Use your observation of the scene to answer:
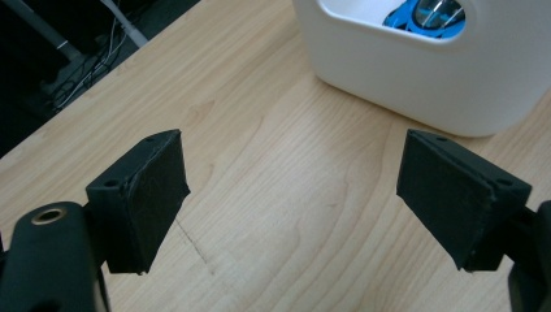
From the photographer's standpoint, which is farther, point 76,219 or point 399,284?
point 399,284

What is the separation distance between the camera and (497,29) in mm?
131

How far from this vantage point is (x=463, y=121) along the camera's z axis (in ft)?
0.614

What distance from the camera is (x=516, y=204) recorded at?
66 millimetres

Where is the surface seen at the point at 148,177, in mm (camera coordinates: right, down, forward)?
(-34, 6, 76)

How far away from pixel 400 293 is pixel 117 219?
0.169 metres

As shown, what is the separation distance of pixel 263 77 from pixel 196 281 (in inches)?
7.82

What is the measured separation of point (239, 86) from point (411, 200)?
23.3cm

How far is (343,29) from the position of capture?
188mm

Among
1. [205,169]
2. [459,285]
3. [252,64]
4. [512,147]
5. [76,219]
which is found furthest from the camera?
[252,64]

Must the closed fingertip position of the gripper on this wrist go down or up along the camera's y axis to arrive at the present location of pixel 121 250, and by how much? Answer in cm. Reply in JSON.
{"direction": "down", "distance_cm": 2.8}

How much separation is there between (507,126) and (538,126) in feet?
0.078

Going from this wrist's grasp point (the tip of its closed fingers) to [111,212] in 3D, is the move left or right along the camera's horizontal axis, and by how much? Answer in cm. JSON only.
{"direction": "left", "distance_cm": 4.4}

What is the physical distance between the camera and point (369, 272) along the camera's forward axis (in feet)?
0.594

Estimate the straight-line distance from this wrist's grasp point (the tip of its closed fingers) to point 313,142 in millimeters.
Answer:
133

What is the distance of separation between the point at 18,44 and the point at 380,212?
2.060 m

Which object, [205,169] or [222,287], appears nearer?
[222,287]

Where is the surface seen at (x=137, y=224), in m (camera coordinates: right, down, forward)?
(-0.035, 0.017, 0.070)

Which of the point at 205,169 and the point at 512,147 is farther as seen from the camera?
the point at 205,169

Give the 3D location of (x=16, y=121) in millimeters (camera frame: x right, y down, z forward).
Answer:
(-1102, -147, 1189)

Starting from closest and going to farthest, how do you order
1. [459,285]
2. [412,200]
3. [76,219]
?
[76,219] < [412,200] < [459,285]

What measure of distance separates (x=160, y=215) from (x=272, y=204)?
145mm

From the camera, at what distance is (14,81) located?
1517 mm

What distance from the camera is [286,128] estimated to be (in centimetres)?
25.3

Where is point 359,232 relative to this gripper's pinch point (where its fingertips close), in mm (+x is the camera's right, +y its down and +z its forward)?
(53, 57, 87)

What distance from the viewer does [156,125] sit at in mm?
303

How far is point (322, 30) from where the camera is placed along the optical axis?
203 millimetres
